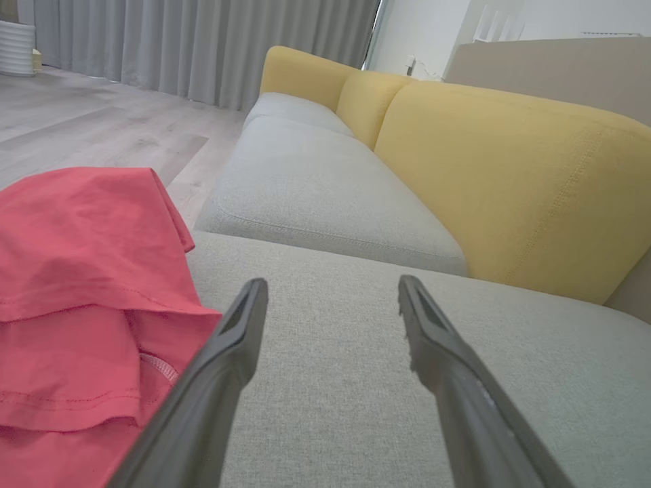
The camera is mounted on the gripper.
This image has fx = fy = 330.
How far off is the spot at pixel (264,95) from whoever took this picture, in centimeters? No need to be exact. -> Approx. 229 cm.
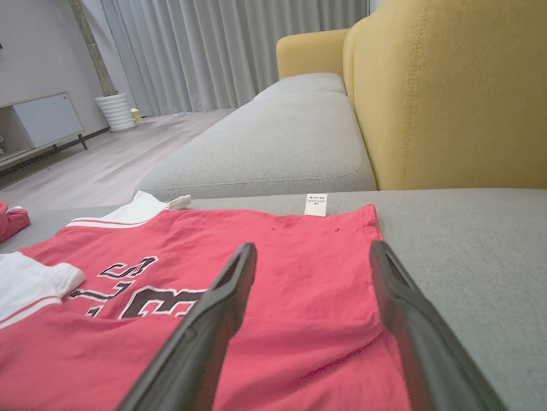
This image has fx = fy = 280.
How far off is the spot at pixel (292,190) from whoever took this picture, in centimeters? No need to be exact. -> Approx. 58 cm.
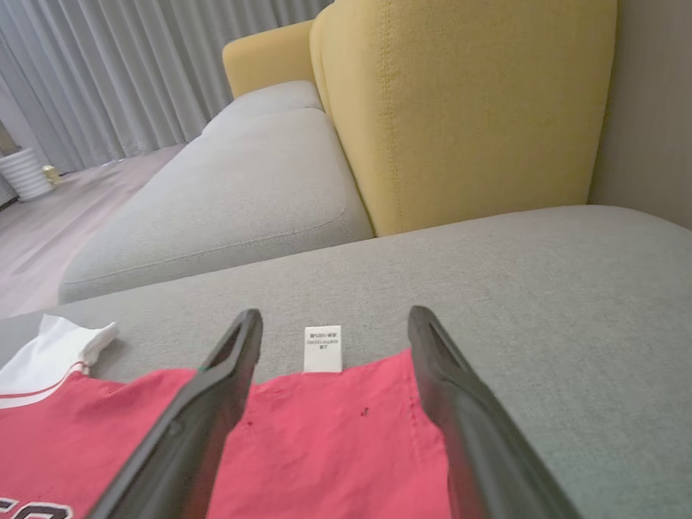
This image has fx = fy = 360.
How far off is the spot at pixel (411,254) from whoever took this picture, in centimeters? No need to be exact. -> Approx. 38 cm.
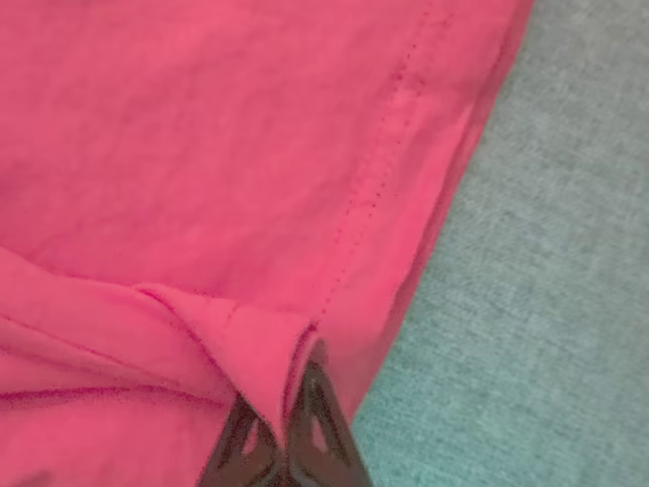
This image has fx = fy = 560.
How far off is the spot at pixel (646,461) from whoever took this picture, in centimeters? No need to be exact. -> Approx. 12 cm.
